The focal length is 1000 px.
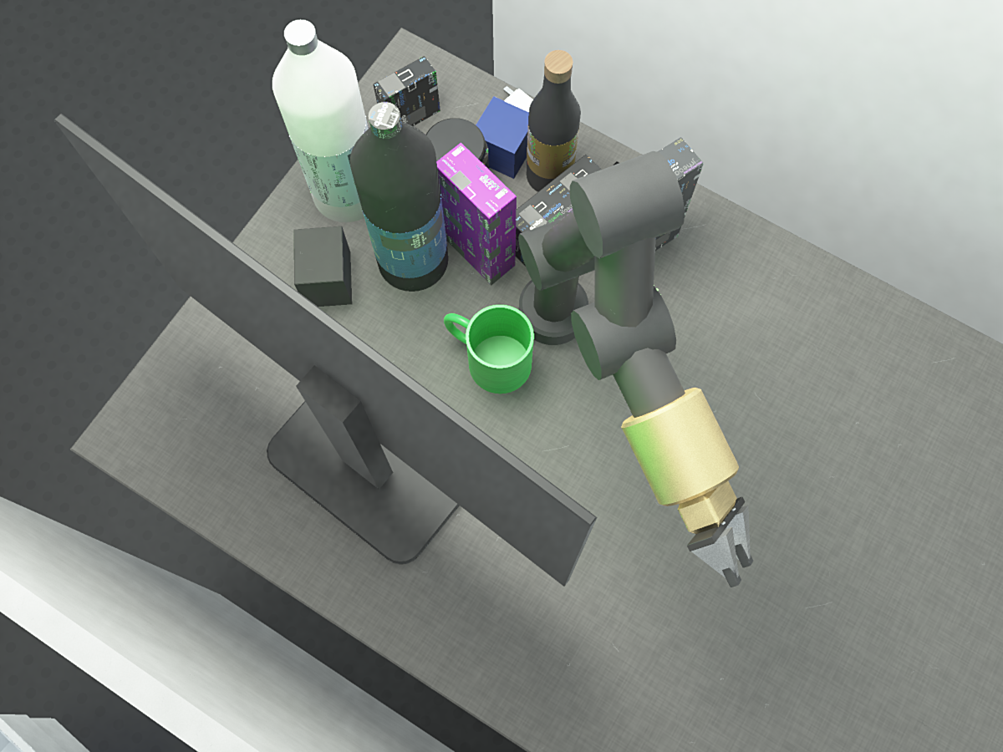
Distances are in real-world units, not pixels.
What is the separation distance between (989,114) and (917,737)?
2.462 ft

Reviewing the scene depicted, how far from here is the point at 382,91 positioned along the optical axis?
4.008ft

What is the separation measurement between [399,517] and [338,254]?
1.026 ft

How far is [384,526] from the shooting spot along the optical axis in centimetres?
112.4

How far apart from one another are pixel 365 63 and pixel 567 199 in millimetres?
1353

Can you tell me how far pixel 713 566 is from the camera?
82.9 centimetres

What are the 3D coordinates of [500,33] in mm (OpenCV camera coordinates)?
(-2, -576, 1687)

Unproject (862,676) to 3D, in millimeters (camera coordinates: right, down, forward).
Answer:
(388, 323, 1079)

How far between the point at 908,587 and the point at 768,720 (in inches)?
8.56

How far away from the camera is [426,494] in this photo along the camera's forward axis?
3.728ft

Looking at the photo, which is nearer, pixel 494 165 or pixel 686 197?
pixel 686 197

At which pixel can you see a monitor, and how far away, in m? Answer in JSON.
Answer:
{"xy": [350, 401], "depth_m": 0.889}

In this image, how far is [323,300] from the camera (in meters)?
1.205

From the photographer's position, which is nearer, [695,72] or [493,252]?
[493,252]

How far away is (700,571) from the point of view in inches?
43.97

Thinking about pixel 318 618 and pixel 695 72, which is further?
pixel 318 618

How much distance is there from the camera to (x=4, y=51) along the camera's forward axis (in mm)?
2378

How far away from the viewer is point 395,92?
122.1 centimetres

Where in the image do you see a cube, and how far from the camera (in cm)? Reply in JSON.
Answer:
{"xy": [505, 136], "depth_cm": 122.9}
